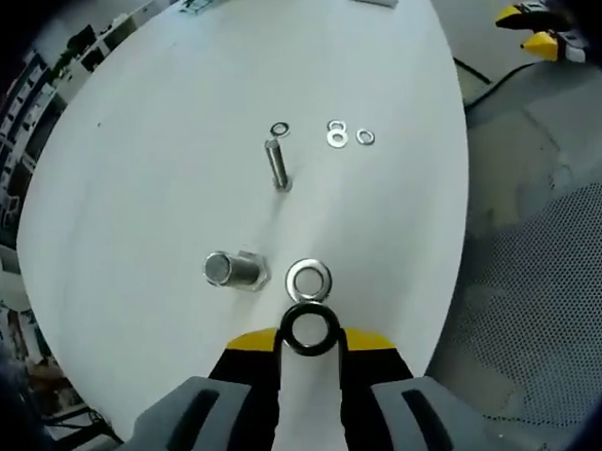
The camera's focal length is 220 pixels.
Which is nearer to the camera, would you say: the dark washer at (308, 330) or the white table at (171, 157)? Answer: The dark washer.
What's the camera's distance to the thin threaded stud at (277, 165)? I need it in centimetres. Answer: 15 cm.
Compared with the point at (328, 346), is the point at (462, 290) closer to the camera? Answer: No.
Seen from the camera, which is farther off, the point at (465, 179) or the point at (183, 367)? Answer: The point at (465, 179).
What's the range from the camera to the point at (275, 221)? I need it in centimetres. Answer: 18 cm.
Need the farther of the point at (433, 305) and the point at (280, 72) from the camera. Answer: The point at (280, 72).
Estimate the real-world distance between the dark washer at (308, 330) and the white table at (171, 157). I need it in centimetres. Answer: 23 cm.
